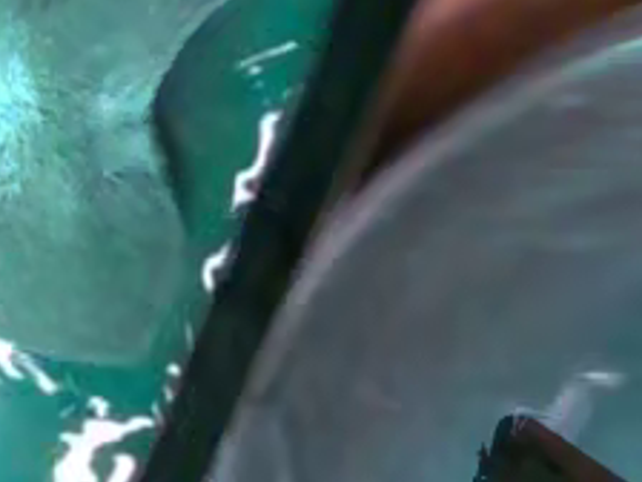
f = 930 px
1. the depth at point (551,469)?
I'd say 8.9 centimeters.
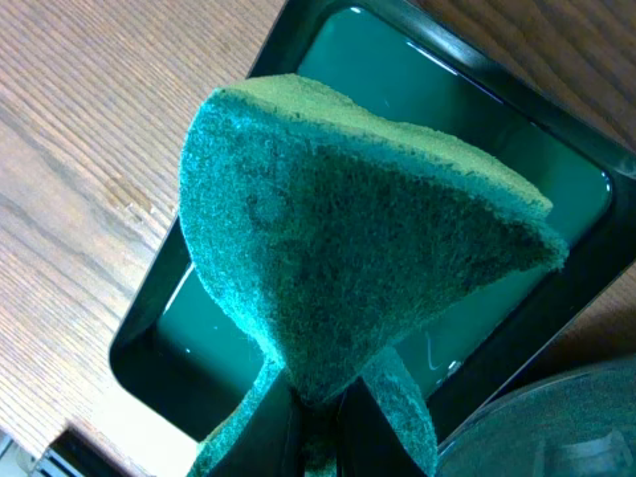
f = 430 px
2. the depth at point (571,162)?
I'd say 21.3 centimeters.
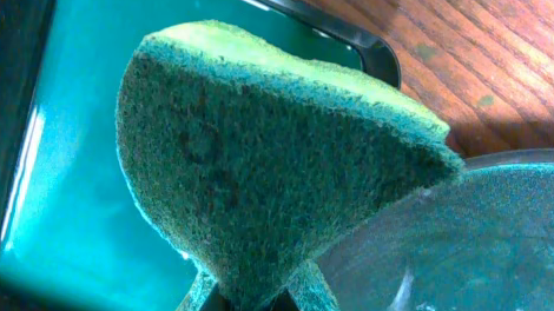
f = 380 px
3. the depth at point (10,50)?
I'd say 18.3 centimeters.
